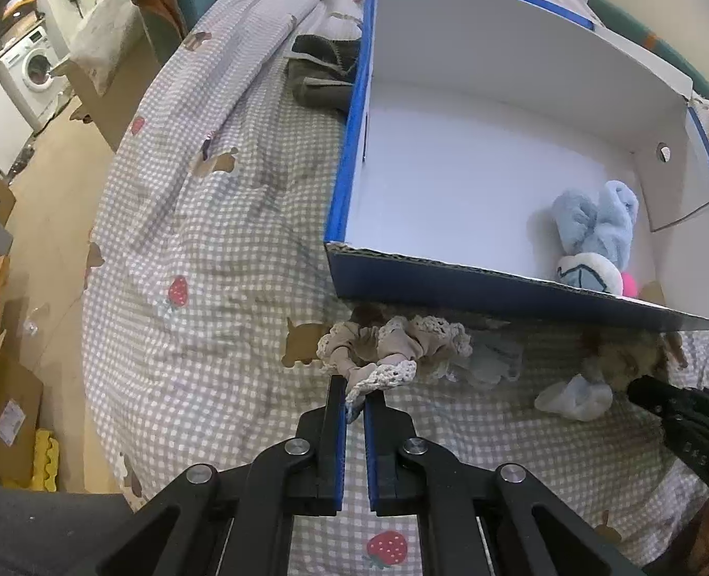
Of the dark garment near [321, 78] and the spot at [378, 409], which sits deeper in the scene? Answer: the dark garment near [321, 78]
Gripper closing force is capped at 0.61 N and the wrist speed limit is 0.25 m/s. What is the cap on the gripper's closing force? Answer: The closing force is capped at 0.61 N.
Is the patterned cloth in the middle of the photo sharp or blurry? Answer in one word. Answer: Sharp
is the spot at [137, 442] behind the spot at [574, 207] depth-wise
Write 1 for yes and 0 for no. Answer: 0
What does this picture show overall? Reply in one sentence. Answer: A black two-fingered gripper is at a beige, lace-trimmed piece of fabric on a checked cloth, beside an open box with a few small soft items in it.
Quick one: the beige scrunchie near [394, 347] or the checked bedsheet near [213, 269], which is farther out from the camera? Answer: the checked bedsheet
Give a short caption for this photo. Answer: Gripper handling lacy beige fabric
